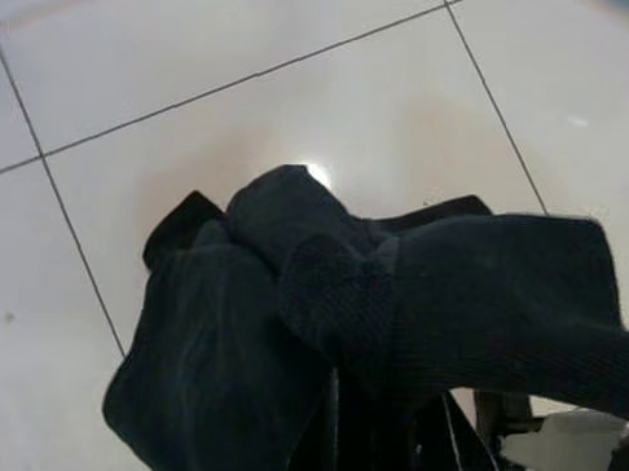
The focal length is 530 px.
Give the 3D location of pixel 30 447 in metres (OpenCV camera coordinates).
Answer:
(-0.319, 0.238, 0.605)

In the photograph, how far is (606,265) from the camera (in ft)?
0.302

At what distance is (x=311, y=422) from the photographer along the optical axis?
73 mm

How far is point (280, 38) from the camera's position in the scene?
0.702 meters

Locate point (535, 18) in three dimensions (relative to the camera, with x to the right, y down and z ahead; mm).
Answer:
(322, -316, 735)

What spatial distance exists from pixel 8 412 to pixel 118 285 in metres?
0.181

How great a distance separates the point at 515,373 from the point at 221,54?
680 mm

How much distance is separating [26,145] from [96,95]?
105 millimetres

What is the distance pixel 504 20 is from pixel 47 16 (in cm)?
62.0

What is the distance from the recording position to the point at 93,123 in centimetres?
66.8

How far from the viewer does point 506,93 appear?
71.2 centimetres

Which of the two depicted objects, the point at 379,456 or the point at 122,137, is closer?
the point at 379,456

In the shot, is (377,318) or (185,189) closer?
(377,318)

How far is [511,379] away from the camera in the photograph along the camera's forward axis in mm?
87

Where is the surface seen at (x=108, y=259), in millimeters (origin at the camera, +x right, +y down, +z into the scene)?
(-251, 30, 647)

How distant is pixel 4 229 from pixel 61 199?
0.073 meters

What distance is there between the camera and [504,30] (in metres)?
0.725

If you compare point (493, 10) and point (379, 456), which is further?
point (493, 10)

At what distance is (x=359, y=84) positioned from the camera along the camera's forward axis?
27.54 inches

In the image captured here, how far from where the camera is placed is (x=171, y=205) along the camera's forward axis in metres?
0.662

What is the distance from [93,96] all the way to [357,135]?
0.341 m
